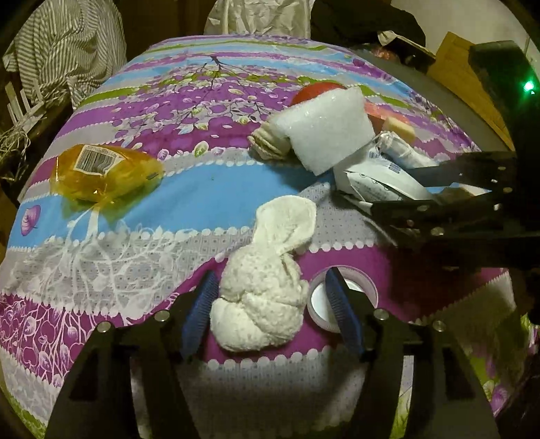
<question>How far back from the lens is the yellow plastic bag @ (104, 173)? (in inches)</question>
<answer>Looks like 4.6 inches.</answer>
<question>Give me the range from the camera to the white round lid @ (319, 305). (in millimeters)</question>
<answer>About 110 millimeters from the camera.</answer>
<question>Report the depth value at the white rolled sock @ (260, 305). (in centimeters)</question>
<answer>It's about 9.0 centimeters away.</answer>
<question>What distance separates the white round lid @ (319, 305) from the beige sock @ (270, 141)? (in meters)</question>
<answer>Best guess: 0.132 meters.</answer>
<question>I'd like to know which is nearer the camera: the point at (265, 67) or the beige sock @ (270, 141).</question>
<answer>Pretty sure it's the beige sock @ (270, 141).</answer>
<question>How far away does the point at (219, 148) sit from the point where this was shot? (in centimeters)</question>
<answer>Around 18.5 centimeters.</answer>
